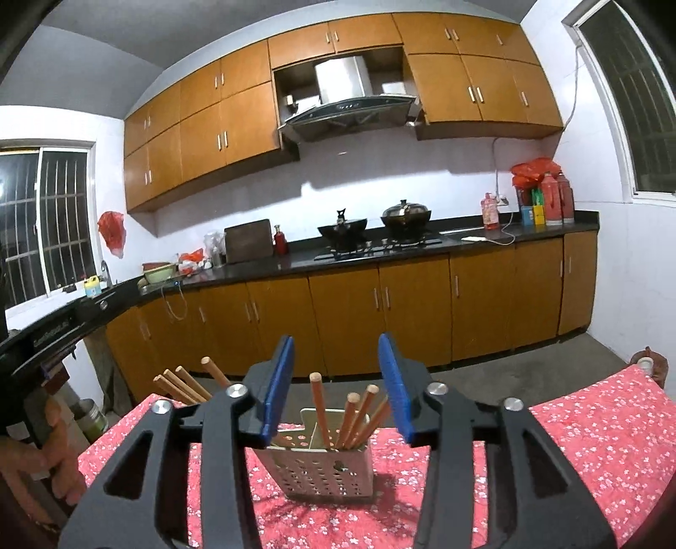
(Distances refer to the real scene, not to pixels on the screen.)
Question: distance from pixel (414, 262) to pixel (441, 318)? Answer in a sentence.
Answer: The 3D distance between pixel (414, 262) and pixel (441, 318) comes to 1.2ft.

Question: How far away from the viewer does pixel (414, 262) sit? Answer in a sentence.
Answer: In camera coordinates, pixel (414, 262) has a depth of 4.2ft.

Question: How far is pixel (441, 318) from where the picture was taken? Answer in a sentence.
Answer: From the lens, pixel (441, 318) is about 4.4ft away.

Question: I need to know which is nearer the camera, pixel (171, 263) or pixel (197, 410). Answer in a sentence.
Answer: In the comparison between pixel (171, 263) and pixel (197, 410), the closer to the camera is pixel (197, 410).

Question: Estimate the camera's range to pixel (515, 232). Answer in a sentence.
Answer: The camera sees pixel (515, 232) at a depth of 4.1ft.

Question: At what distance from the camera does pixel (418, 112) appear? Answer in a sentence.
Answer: Pixel (418, 112) lies at roughly 4.5ft from the camera.

